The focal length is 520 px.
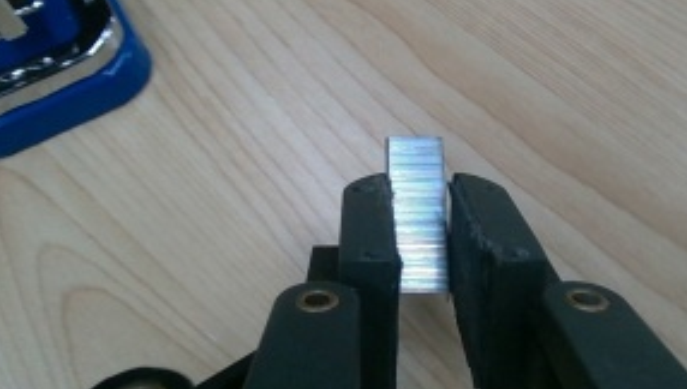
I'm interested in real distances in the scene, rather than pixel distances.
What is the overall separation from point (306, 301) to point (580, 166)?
0.310 ft

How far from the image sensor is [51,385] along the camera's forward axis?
0.120 meters

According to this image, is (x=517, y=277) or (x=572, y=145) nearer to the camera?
(x=517, y=277)

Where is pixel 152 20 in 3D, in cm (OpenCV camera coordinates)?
(-6.1, -5.6, 17.3)

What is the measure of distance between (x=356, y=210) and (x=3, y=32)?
0.103 metres

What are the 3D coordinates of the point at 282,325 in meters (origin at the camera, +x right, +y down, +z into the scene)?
(-0.008, 0.016, 0.066)

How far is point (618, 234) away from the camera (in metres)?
0.124

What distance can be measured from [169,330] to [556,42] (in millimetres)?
134

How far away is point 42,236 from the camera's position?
0.138 meters

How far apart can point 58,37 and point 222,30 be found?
0.148ft

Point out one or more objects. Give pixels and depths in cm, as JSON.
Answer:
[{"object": "stapler", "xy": [18, 30], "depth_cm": 13.3}, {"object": "bench", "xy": [649, 63], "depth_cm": 14.8}, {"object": "silver staple strip", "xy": [419, 222], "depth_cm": 9.7}]

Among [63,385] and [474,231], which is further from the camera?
[63,385]

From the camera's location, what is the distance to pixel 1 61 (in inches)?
5.70

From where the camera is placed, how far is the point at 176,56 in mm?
164

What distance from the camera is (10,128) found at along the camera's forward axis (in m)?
0.145

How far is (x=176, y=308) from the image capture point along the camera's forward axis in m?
0.125

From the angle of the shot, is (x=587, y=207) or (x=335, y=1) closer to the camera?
(x=587, y=207)

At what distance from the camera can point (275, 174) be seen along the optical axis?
14.1 centimetres
